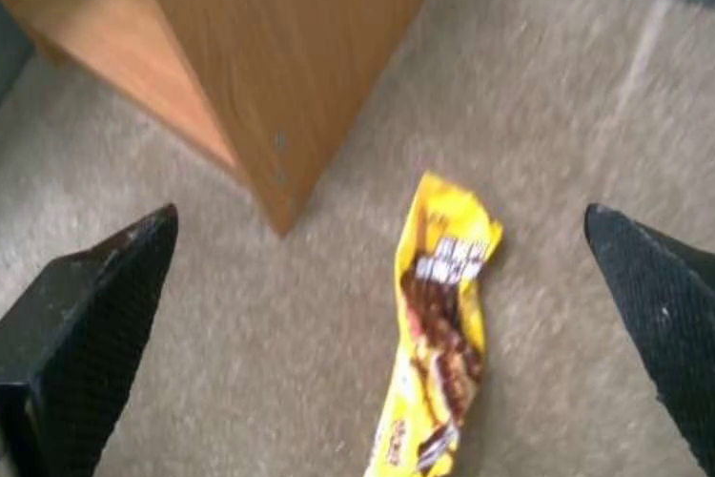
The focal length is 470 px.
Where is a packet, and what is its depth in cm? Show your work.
Location: (435, 330)
Edges: (397, 346), (483, 361)
Apparent size = √((483 − 397)² + (361 − 346)²) = 87 px
Real size ≈ 5.4 cm
Depth = focal length × real size ÷ apparent size = 470 × 5.4 ÷ 87 = 29.2 cm
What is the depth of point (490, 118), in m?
0.37
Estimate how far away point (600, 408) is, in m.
0.27
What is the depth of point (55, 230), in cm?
47.0
